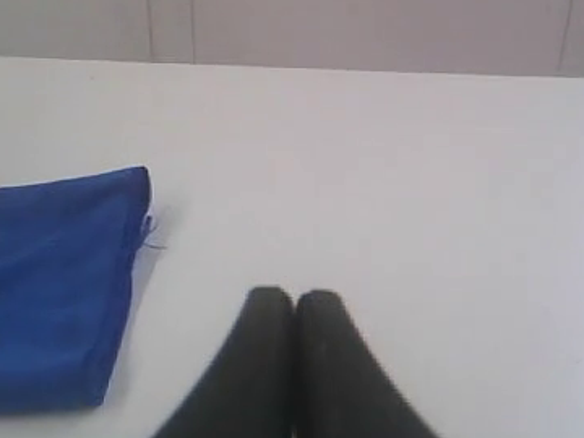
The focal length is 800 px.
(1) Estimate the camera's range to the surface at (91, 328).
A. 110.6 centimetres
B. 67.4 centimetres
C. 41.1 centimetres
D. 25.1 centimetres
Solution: C
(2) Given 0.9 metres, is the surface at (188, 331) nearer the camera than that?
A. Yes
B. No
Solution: A
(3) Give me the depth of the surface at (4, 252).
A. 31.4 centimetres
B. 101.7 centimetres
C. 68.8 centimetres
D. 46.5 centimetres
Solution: D
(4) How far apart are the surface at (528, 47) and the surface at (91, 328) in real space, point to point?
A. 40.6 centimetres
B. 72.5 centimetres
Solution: B
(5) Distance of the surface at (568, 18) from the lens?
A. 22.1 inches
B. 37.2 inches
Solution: B
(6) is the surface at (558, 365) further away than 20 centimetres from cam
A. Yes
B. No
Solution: A
